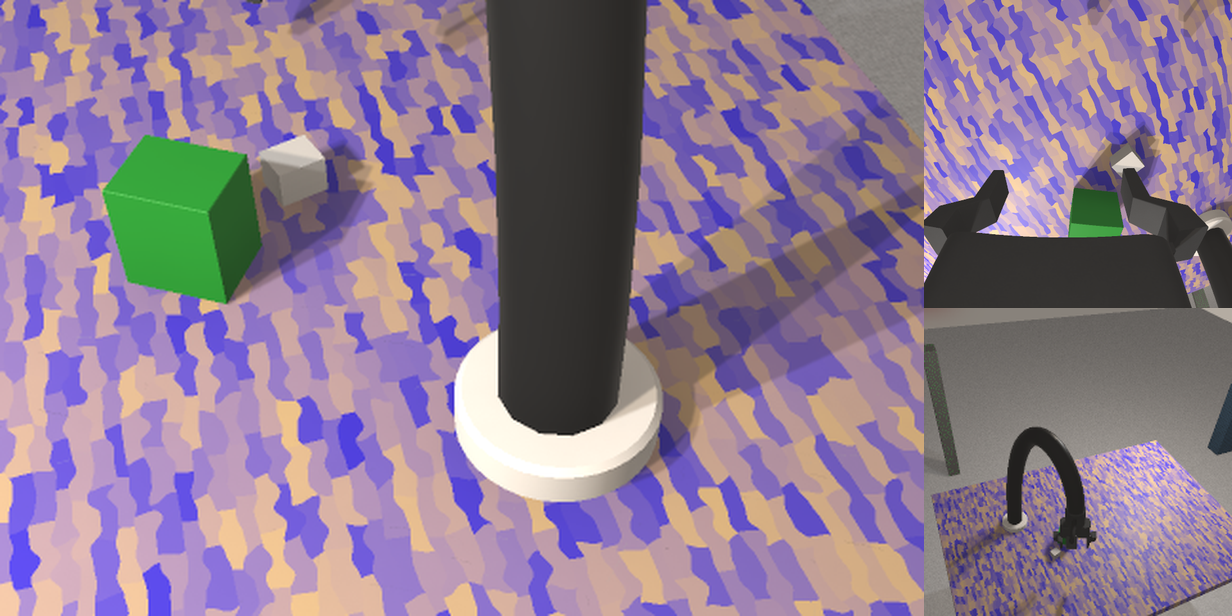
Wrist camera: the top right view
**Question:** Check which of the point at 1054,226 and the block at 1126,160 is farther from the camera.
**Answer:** the point at 1054,226

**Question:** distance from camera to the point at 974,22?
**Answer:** 16.8 cm

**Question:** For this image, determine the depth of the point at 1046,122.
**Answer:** 21.6 cm

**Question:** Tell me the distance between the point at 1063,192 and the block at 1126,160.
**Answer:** 9.0 cm

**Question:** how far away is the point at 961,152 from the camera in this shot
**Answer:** 23.5 cm

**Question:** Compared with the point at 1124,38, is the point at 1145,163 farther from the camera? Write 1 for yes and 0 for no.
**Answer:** 1

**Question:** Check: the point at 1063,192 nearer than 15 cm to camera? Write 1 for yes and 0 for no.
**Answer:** 0

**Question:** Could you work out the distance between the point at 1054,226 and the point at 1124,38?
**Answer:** 24.7 cm

